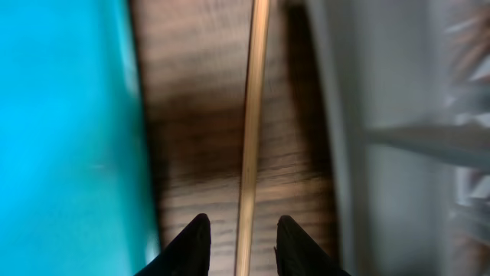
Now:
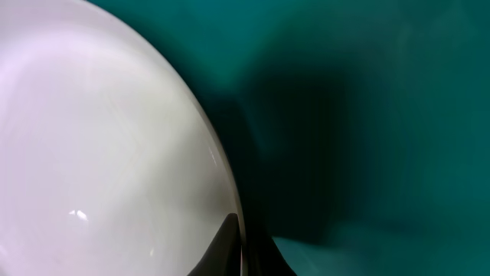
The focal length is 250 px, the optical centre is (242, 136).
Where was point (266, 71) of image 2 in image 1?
out of view
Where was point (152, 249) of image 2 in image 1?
out of view
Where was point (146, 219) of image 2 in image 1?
out of view
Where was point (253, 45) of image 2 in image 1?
out of view
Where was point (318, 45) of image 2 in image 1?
out of view
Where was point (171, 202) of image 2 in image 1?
out of view
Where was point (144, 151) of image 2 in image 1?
out of view
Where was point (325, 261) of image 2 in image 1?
out of view
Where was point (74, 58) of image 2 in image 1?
out of view
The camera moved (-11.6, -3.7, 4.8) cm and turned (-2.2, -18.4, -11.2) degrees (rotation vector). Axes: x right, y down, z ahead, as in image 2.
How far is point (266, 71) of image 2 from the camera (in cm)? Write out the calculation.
In image 1: out of view, so can't triangulate
Depth by eye ~ 8.9 cm
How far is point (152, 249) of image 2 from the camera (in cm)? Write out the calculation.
In image 1: out of view, so can't triangulate
Depth by eye ~ 11.6 cm
